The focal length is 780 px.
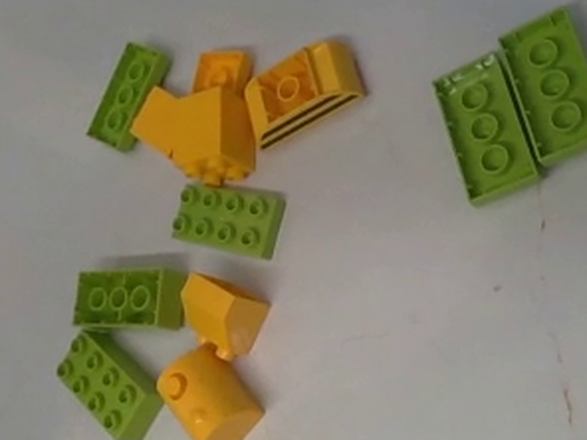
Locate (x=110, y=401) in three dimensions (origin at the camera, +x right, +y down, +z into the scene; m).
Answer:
(-0.098, 0.097, 0.413)

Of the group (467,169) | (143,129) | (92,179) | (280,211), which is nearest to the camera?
(467,169)

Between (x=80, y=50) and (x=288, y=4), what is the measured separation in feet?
0.546

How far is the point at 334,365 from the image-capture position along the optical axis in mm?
367

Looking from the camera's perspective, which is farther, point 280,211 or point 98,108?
point 98,108

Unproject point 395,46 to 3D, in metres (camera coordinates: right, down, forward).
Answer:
(0.051, -0.086, 0.394)

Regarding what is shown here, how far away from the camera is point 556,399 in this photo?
0.308 m

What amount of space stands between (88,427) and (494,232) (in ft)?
0.841

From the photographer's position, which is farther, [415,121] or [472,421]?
[415,121]

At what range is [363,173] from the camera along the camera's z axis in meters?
0.385

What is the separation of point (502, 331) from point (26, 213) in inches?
13.04

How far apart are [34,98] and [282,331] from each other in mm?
272

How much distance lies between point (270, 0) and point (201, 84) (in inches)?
2.40

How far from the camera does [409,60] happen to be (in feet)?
1.272

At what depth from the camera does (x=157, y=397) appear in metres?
0.409

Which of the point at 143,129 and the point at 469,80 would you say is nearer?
the point at 469,80

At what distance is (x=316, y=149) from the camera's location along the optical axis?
40.5 centimetres

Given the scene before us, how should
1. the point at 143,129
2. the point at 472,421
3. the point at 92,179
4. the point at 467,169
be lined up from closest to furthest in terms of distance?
the point at 472,421 → the point at 467,169 → the point at 143,129 → the point at 92,179

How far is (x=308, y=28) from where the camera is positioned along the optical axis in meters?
0.428

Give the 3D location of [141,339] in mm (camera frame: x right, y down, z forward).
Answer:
(-85, 67, 436)

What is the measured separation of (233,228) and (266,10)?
13.0cm

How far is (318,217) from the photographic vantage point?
39.4 cm

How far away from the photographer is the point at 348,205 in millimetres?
386
